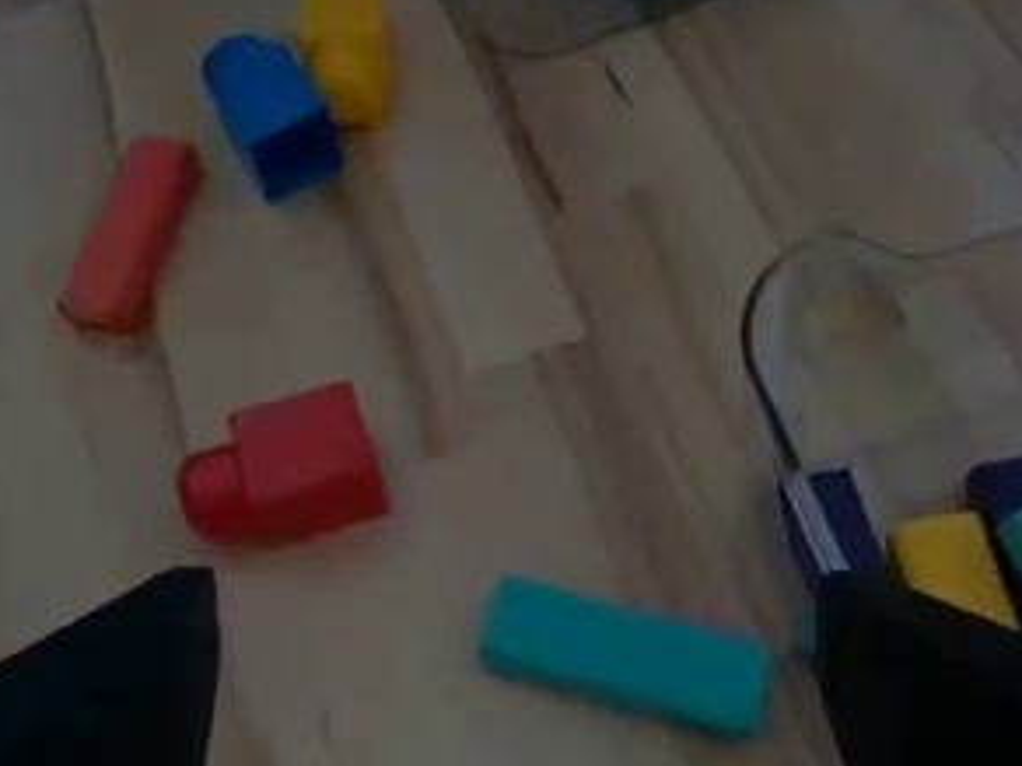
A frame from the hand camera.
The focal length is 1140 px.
(1) Would moving the gripper rightward in the image take it from the cyan long block at x=621, y=655 toward the red chunky block at x=288, y=463?
Solution: no
(2) To find the cyan long block at x=621, y=655 in the image after spotting the red chunky block at x=288, y=463, should I look right or left?
Solution: right
(3) Sweeping upward from the bottom border of the picture, would the red chunky block at x=288, y=463 be reached after the cyan long block at x=621, y=655?
Solution: yes
